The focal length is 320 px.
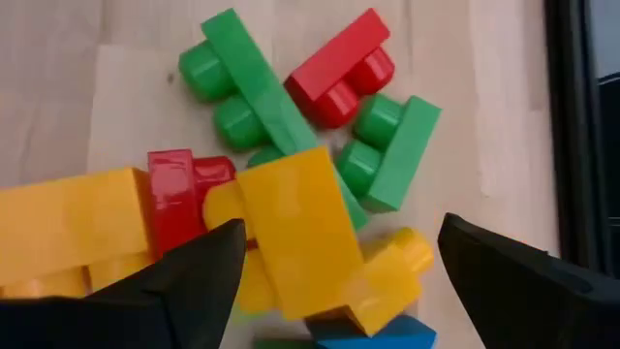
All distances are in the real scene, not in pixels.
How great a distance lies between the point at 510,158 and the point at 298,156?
174 millimetres

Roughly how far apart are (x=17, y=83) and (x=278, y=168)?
14.5cm

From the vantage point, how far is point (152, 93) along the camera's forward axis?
0.556 ft

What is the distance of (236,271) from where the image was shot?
94 millimetres

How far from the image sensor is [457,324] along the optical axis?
19.5cm

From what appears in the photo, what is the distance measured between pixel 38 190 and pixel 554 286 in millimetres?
172

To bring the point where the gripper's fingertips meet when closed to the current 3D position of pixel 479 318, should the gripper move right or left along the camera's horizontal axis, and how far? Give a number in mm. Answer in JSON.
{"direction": "right", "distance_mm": 33}

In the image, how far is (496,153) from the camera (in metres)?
0.216

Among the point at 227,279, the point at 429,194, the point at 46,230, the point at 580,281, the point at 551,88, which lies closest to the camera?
the point at 580,281

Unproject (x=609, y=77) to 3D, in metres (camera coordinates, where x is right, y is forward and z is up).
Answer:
(0.212, 0.219, 0.070)

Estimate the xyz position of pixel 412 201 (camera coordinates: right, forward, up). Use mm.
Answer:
(65, 198, -16)

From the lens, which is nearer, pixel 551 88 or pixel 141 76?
pixel 141 76

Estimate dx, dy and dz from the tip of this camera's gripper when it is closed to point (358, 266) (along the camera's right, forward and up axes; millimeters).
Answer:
(9, 16, -18)

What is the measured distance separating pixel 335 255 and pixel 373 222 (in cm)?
7.2

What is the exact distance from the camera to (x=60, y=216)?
5.00 inches

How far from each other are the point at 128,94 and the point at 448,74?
7.89 inches

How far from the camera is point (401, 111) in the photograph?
0.173 m

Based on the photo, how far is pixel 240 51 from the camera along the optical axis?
153 mm

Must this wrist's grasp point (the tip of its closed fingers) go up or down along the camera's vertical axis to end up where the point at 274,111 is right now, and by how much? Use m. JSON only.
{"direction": "up", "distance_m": 0.050}

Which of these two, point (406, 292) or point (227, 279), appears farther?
point (406, 292)

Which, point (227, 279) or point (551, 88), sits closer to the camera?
point (227, 279)

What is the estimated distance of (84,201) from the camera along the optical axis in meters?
0.130

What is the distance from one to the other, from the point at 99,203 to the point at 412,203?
0.168 m

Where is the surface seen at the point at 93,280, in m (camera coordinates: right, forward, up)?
(-0.092, 0.132, -0.045)

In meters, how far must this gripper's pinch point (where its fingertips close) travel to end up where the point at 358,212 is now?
0.052

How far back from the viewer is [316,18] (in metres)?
0.197

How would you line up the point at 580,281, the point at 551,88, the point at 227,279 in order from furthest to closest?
the point at 551,88 > the point at 227,279 > the point at 580,281
